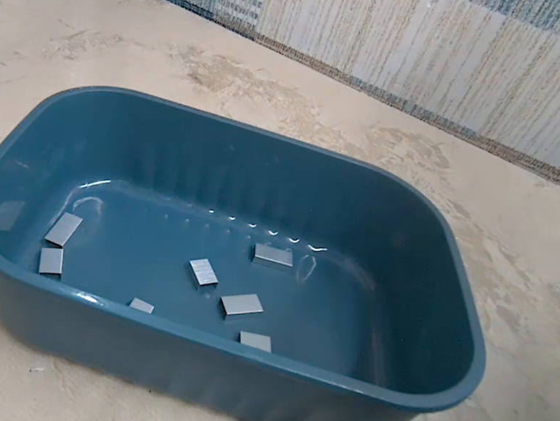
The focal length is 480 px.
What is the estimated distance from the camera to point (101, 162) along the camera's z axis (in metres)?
0.315

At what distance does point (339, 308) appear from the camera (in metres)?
0.316

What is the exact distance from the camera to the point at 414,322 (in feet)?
0.945

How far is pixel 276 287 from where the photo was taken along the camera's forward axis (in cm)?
31.1

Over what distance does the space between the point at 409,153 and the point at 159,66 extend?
10.23 inches

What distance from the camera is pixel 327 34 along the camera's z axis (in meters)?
0.640

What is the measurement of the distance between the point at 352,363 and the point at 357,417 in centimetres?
7.5

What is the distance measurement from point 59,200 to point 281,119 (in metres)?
0.250

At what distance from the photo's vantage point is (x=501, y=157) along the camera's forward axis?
2.057 feet

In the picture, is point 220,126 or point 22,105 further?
point 22,105

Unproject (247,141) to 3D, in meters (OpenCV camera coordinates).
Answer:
(-0.024, -0.040, 0.316)

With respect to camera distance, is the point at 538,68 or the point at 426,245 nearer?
the point at 426,245

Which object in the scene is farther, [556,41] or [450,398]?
[556,41]

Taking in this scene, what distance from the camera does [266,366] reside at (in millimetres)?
188

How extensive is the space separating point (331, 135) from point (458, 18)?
0.201 meters

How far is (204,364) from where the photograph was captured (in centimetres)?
19.8

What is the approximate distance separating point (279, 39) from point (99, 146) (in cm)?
41.0

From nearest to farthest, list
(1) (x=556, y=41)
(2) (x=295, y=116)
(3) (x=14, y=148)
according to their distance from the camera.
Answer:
(3) (x=14, y=148) < (2) (x=295, y=116) < (1) (x=556, y=41)

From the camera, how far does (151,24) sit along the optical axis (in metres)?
0.562

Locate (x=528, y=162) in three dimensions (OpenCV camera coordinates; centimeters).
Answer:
(26.7, -4.6, 62.1)

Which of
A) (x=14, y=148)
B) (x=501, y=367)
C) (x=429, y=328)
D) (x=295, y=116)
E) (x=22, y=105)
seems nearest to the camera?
(x=14, y=148)

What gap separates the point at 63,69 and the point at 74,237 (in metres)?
0.217

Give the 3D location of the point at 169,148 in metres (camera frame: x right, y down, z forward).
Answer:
(-0.075, -0.039, 0.318)
